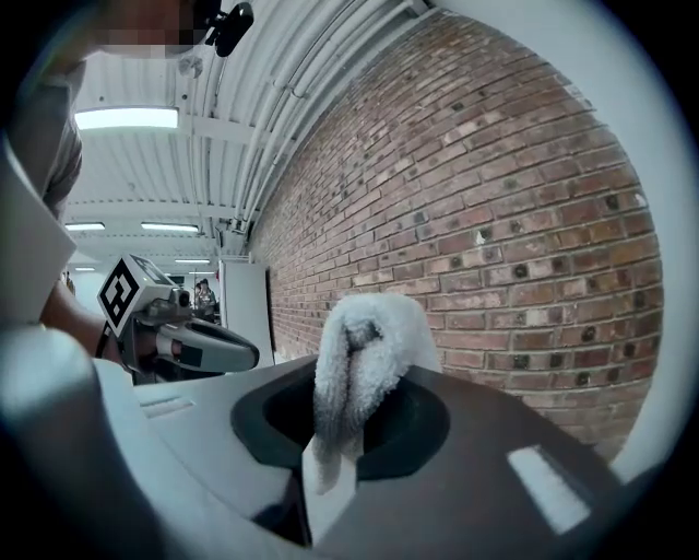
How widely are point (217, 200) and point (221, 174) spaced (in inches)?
31.94

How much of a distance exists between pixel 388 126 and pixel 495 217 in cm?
63.0

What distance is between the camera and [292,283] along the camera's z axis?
1.43 meters

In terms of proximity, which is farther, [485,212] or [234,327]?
[234,327]

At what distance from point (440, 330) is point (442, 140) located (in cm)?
65.1

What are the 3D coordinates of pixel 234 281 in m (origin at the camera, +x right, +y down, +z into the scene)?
(-1.317, 0.081, 1.746)

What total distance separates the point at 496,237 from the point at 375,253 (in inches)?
17.46

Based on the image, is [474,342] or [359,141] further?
[359,141]

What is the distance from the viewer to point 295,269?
137.0cm

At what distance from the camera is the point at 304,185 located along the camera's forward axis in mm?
1277

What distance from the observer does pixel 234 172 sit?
204.1cm

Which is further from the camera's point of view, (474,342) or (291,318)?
(291,318)

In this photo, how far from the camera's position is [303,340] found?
127.3 cm

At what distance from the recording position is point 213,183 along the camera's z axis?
6.969 feet

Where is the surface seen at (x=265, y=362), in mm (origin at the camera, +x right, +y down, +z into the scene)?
(-1002, 1109, 1827)

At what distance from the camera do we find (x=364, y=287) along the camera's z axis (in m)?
0.74

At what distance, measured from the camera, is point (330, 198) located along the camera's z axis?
96.4 cm
